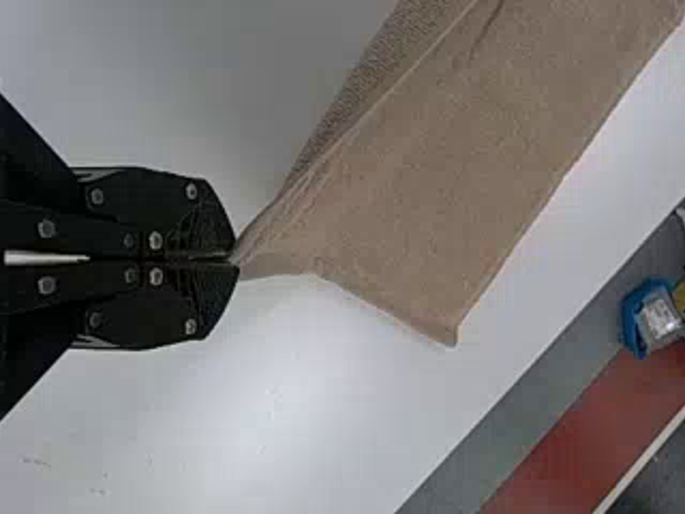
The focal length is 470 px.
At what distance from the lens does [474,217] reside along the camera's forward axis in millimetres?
393

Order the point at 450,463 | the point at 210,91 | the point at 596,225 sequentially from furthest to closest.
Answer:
the point at 450,463
the point at 596,225
the point at 210,91

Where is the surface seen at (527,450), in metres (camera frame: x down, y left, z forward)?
(0.839, -0.801, 1.931)

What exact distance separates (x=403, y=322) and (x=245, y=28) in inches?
10.11

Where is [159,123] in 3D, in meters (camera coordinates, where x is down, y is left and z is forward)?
(-0.081, 0.110, 0.293)

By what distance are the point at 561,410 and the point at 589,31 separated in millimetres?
1930

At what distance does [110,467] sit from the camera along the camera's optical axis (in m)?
0.35

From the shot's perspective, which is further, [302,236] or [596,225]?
[596,225]

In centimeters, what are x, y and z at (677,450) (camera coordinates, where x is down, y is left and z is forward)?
(113.3, -195.0, 249.8)

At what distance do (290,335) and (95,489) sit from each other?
6.91 inches

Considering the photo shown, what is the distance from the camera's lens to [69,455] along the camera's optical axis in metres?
0.34

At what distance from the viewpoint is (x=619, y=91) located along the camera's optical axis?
15.91 inches

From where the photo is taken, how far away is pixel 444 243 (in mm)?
391

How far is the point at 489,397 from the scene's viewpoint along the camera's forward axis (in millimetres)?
483

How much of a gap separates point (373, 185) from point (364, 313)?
0.11m

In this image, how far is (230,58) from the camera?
0.967ft

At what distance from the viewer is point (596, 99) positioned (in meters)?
0.40

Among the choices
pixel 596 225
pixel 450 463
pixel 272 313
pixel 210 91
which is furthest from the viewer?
pixel 450 463

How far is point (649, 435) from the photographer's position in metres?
2.31

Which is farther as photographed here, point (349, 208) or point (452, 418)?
point (452, 418)

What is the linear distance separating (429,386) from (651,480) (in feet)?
9.52

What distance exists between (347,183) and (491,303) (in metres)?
0.20

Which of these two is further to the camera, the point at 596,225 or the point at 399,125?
the point at 596,225
